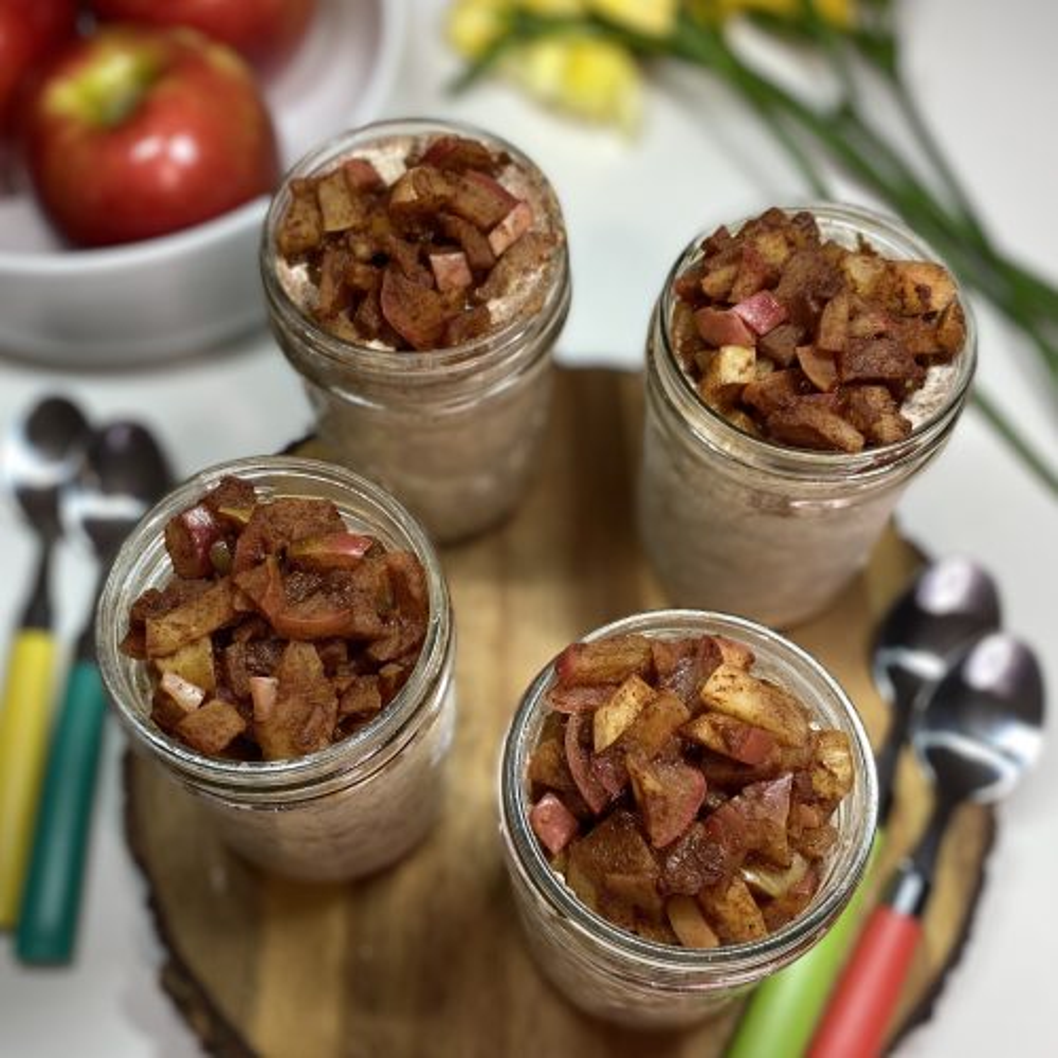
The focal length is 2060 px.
Length of the straight line joining the jar of overnight oats seen at 426,388 and the jar rim seen at 618,936? Reply in plain English.
Roughly 148mm.
Quick check: the red apple seen at 147,134 wider than 140mm?
no
In the real world, how wide is the jar of overnight oats seen at 426,388? Reply in plain English.
68mm or so.
